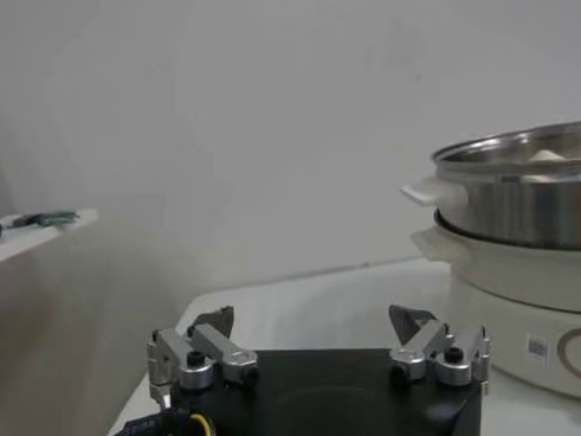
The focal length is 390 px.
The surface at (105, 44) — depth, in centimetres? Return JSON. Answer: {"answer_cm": 67.8}
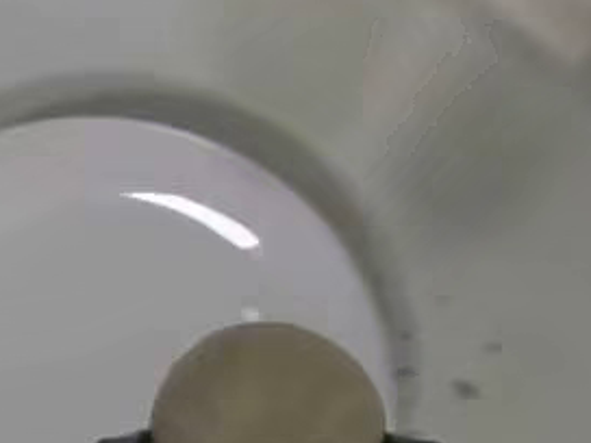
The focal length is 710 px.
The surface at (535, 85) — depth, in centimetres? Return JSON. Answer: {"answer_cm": 41.9}
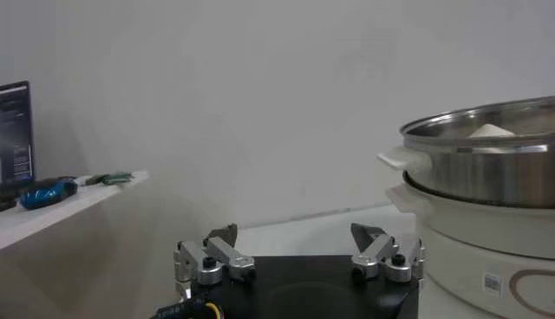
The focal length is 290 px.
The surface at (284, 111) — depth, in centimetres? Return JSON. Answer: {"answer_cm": 68.5}
